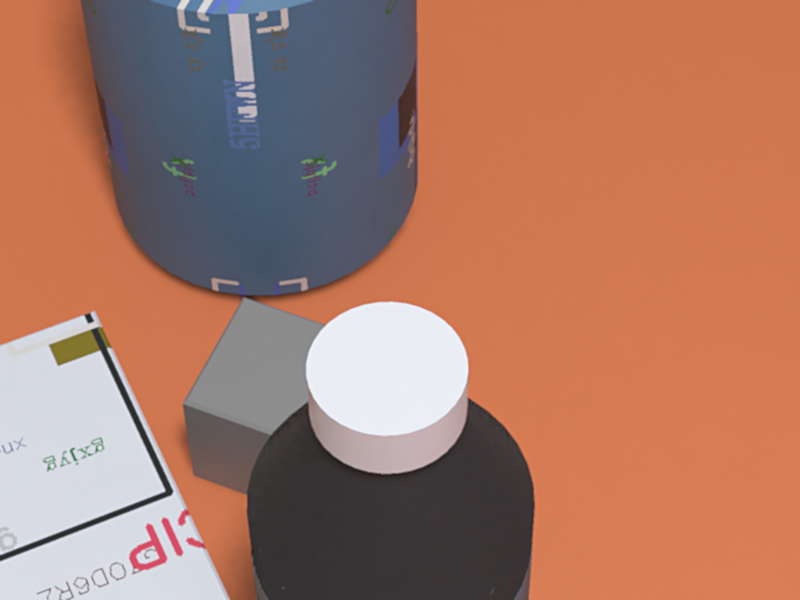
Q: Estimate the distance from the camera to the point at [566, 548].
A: ~58 cm
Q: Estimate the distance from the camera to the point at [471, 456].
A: ~44 cm
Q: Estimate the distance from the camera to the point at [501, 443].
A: ~46 cm
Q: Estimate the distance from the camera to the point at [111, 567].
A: ~52 cm
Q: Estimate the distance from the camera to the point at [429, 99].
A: ~67 cm
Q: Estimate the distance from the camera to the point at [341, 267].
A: ~62 cm
